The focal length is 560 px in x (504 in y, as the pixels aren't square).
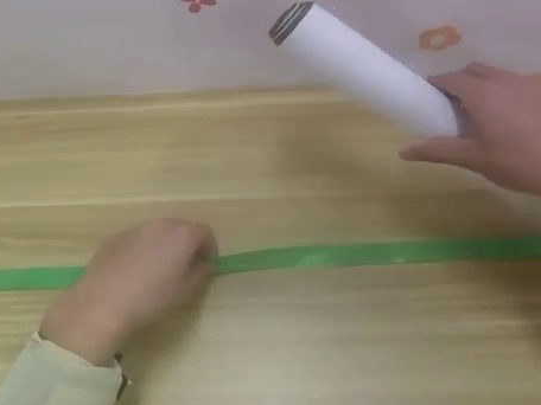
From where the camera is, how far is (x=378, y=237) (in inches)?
21.49

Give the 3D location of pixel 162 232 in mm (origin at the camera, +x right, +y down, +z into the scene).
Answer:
(-81, 25, 426)

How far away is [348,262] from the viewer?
19.78 inches

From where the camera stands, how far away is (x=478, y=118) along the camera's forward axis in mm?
381

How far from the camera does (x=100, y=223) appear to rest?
0.567 m

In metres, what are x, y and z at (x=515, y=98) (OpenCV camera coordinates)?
(0.160, -0.076, 0.370)

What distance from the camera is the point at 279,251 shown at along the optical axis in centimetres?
50.1

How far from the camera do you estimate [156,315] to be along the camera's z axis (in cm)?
39.7

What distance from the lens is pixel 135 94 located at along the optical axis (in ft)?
1.938

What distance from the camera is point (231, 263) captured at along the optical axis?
49.5 centimetres

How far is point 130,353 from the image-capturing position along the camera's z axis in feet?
1.536
